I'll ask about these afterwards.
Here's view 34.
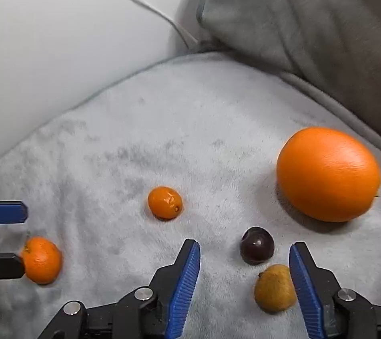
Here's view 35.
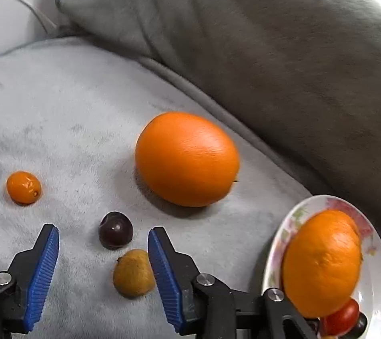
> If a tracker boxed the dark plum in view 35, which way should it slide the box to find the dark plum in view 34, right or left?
Right.
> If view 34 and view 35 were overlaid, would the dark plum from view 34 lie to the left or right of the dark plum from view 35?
Right.
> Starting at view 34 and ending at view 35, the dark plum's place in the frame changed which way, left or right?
Left.
